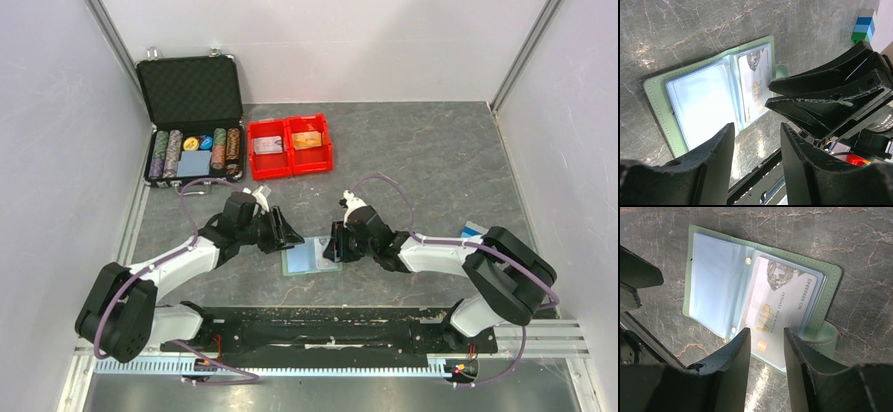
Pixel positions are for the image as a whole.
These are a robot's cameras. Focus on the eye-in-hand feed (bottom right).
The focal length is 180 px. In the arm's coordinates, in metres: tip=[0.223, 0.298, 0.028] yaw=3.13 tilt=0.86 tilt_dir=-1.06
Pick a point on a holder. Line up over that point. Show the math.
Holder: at (691, 271)
Where the gripper would land: (774, 328)
Error right in the picture ≈ -0.103 m
Error up in the picture ≈ 0.050 m
Picture right, in the arm's axes = (cos(yaw), sin(yaw)) = (cos(3.13), sin(3.13)) = (-1.000, 0.012)
Picture up, in the arm's axes = (-sin(yaw), cos(yaw)) = (-0.012, -1.000)
Move = error right × picture right + error up × picture up = -0.103 × (-1.000, 0.012) + 0.050 × (-0.012, -1.000) = (0.102, -0.051) m
Target = tip + move = (0.223, 0.298) + (0.102, -0.051) = (0.325, 0.247) m
Length of the move = √(0.102² + (-0.051)²) = 0.114 m
Lined up before the move (within 0.02 m)? 0.114 ≥ 0.02, so no
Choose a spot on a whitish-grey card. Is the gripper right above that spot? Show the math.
Whitish-grey card: at (780, 303)
Where the gripper would land: (774, 328)
Error right in the picture ≈ 0.007 m
Error up in the picture ≈ 0.022 m
Picture right, in the arm's axes = (cos(yaw), sin(yaw)) = (cos(3.13), sin(3.13)) = (-1.000, 0.012)
Picture up, in the arm's axes = (-sin(yaw), cos(yaw)) = (-0.012, -1.000)
Move = error right × picture right + error up × picture up = 0.007 × (-1.000, 0.012) + 0.022 × (-0.012, -1.000) = (-0.007, -0.022) m
Target = tip + move = (0.223, 0.298) + (-0.007, -0.022) = (0.216, 0.276) m
Length of the move = √((-0.007)² + (-0.022)²) = 0.023 m
Lined up (within 0.02 m)? 0.023 ≥ 0.02, so no
